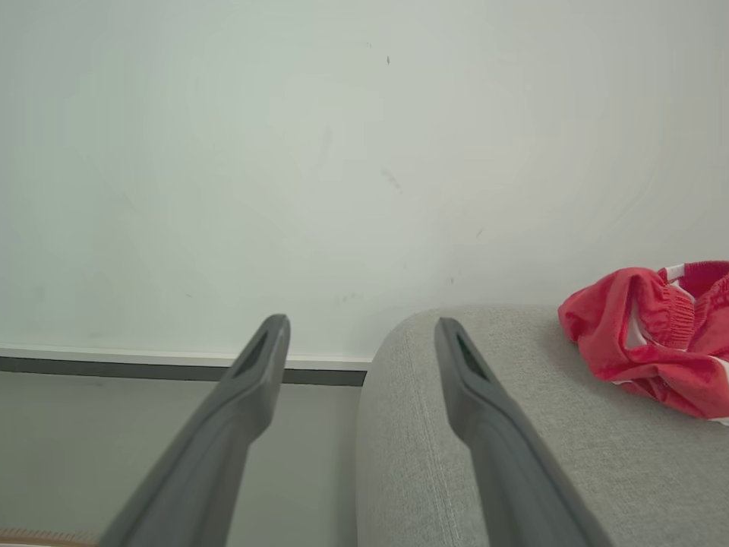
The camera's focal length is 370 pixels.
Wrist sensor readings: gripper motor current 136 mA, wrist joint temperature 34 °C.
[request] Identify the one closer to the camera: the spot at pixel (314, 199) or the spot at pixel (555, 342). Format: JSON
[reply] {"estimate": "spot at pixel (555, 342)"}
[request] Taking 90 centimeters as the threshold, is the wall seen at (184, 152) beyond it from the camera? Format: JSON
[reply] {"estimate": false}
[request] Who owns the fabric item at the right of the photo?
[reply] The photo can't show who owns it.
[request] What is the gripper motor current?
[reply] 136 mA.
[request] Any idea how far the wall seen at (184, 152) is from the spot at pixel (314, 199), in centimetres? No need to be exact. Format: JSON
[reply] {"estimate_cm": 21}
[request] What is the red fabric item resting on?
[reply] A grey fabric-covered surface.
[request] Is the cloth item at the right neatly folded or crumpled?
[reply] Crumpled.
